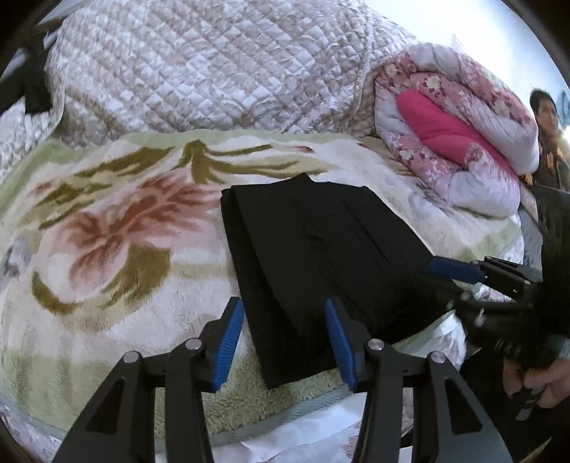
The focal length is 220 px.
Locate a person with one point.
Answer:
(548, 142)

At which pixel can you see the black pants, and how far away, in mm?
(313, 256), 168 mm

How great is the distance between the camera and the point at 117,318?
0.412 feet

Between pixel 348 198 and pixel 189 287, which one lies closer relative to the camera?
pixel 189 287

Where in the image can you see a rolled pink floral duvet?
(456, 142)

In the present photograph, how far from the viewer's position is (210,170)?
310 millimetres

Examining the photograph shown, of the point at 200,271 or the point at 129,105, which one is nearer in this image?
the point at 200,271

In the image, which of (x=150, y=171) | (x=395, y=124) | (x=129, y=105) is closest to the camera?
(x=150, y=171)

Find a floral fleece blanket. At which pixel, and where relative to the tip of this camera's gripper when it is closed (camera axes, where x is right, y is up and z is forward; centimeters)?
[107, 242], offset (-18.8, 3.7, 5.0)

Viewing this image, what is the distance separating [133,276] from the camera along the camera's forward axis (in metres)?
0.155

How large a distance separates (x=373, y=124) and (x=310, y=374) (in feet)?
2.212

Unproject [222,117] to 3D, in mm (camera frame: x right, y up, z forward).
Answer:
(-131, 280, 412)

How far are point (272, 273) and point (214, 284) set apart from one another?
0.053 m

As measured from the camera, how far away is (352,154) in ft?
1.338

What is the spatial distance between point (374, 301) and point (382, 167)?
313 millimetres

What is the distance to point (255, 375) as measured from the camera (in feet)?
0.406

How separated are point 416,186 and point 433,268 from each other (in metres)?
0.284

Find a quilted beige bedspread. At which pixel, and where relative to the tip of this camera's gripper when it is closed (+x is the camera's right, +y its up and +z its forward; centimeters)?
(213, 71), offset (-15.0, 41.6, 22.1)

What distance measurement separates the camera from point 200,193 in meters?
0.256

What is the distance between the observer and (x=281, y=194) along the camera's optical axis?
21.7 cm

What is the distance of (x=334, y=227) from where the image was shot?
19.9 cm

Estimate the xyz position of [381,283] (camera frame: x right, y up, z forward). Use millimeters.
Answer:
(81, -32, 164)
